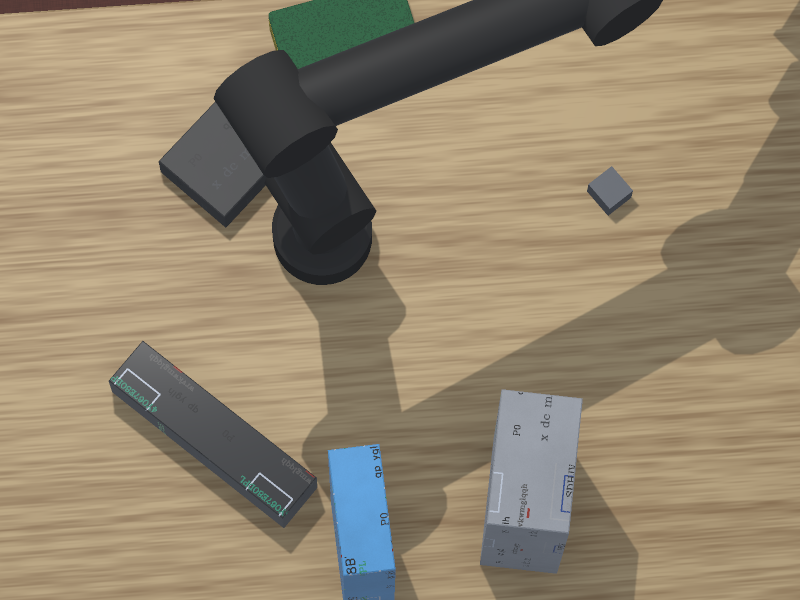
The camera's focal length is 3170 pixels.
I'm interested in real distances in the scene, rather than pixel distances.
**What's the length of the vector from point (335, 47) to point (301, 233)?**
0.20 meters.

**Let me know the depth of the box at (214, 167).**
2.45 meters.

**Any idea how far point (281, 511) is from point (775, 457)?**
0.38 meters.

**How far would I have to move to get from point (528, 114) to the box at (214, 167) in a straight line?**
0.25 meters.

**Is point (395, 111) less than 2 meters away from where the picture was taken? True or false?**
False.

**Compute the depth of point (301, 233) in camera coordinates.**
2.35 meters.

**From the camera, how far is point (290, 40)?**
2.48 meters.

